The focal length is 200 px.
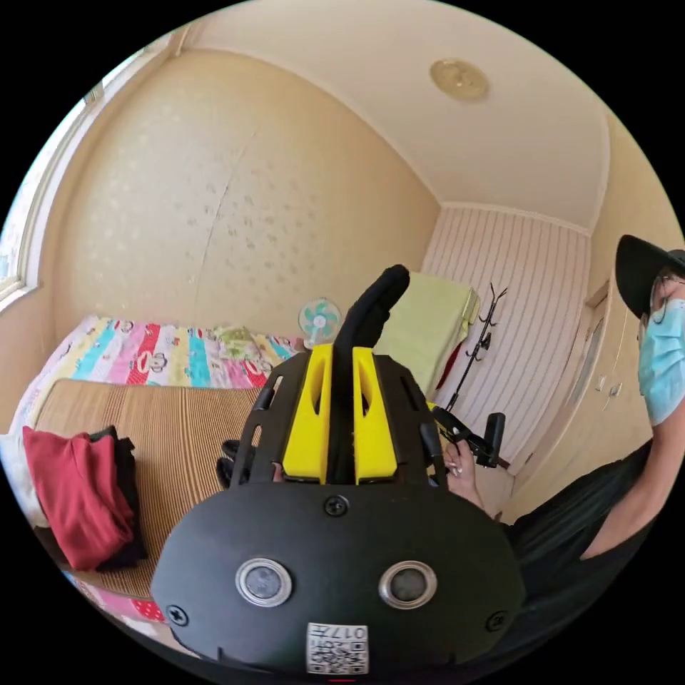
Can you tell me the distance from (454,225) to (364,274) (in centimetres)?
153.0

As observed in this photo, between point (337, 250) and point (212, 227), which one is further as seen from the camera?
point (337, 250)

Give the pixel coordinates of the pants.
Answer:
[367,314]

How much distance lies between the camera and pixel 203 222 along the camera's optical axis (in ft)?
3.36

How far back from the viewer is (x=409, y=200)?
1887 mm

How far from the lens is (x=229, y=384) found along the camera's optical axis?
0.92 m

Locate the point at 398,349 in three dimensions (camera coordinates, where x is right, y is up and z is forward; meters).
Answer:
(0.602, 0.014, 2.187)

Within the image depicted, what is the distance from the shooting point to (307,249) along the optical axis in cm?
155.4

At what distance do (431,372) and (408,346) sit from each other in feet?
1.24

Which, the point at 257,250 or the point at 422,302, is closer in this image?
the point at 257,250

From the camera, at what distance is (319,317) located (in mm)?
1600

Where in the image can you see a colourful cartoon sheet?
(157, 353)

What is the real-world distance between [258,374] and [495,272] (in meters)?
2.59

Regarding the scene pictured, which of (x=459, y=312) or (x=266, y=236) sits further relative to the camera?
(x=459, y=312)

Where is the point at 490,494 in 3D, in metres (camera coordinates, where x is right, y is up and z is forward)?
(1.443, -1.413, 1.364)

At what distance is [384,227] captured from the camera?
187.0 cm

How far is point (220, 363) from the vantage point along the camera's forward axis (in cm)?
105.2

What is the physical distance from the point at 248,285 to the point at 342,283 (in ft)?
2.85

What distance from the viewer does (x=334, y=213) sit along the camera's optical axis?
1530 millimetres

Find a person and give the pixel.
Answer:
(635,474)
